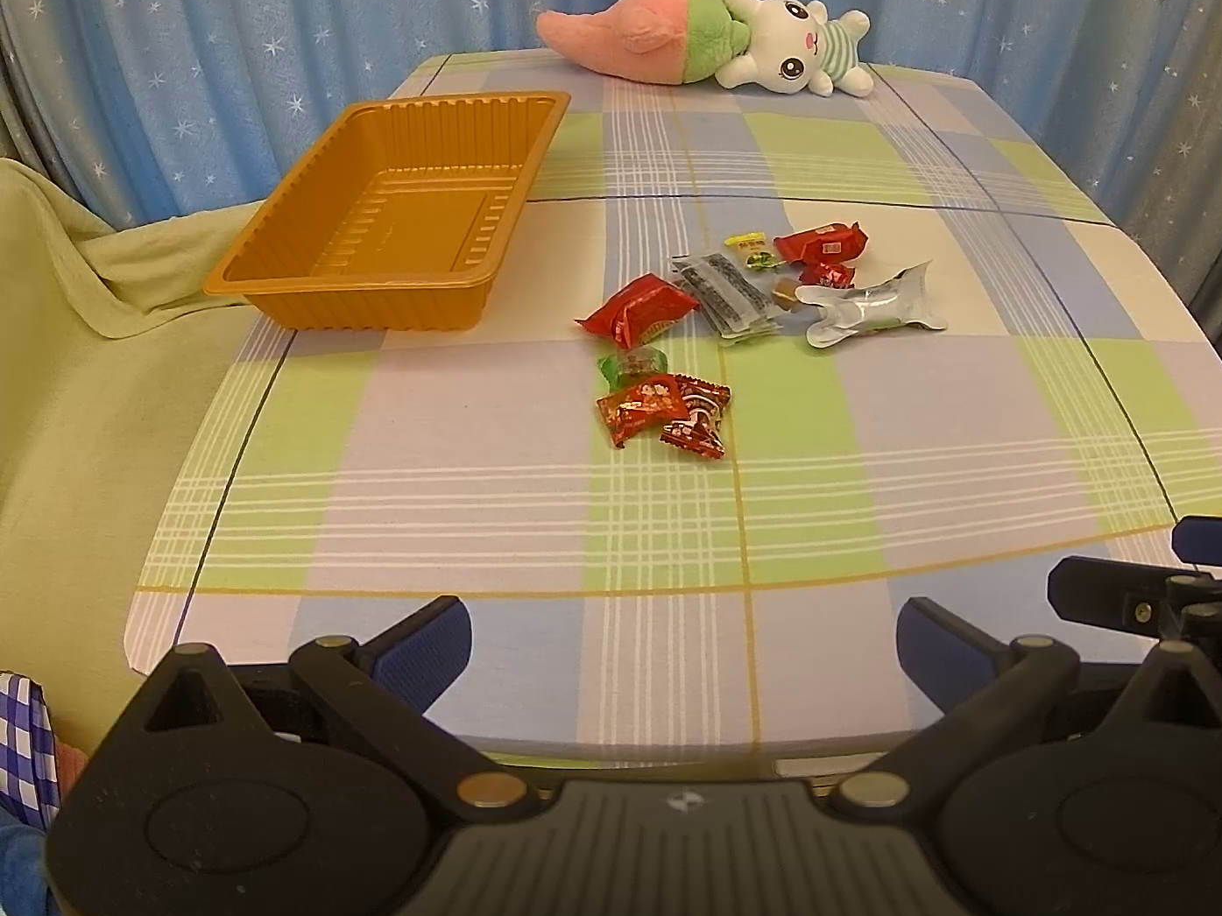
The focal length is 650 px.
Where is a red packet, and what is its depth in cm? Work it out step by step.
Location: (649, 302)
Edge pixels: (622, 290), (654, 336)
Size in the image = √((654 - 622)² + (336 - 290)²) = 56 px
True size ≈ 3.5 cm
Distance from the camera = focal length · true size / size in the image = 650 · 3.5 / 56 = 40.6 cm
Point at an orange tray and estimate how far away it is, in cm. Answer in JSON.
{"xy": [392, 223], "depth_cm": 48.1}
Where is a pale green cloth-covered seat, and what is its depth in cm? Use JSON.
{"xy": [133, 306], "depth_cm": 87.4}
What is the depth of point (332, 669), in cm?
8.3
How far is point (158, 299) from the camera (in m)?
0.879
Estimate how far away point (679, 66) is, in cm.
62.7
